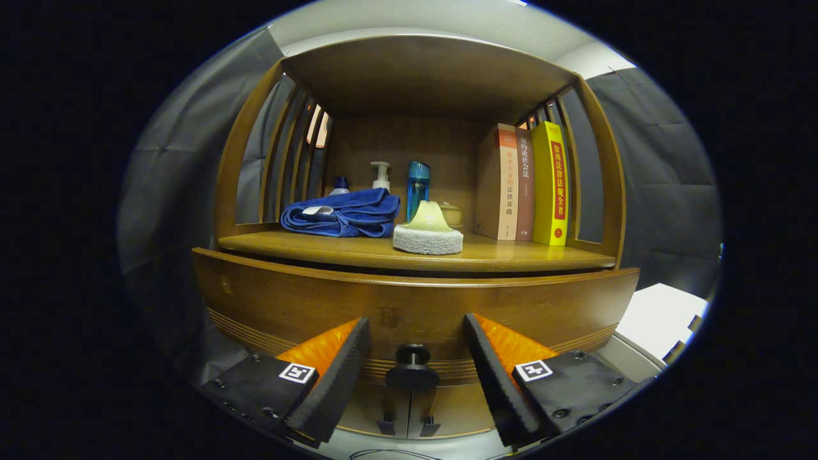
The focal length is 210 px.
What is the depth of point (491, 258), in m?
0.207
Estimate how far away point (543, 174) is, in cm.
33.7
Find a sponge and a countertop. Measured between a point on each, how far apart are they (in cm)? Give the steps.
Sponge: pixel (427, 231), depth ≈ 21.6 cm
Countertop: pixel (358, 250), depth ≈ 21.2 cm
Gap in the image plane ≈ 7.6 cm
Depth gap = 21.6 − 21.2 = 0.4 cm
Distance = √(gap in the image plane² + depth gap²) = √(7.6² + 0.4²) = 7.6 cm
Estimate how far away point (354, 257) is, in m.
0.195
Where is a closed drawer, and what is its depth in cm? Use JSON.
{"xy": [409, 300], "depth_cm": 14.4}
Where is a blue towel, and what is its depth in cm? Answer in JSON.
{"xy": [342, 214], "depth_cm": 30.1}
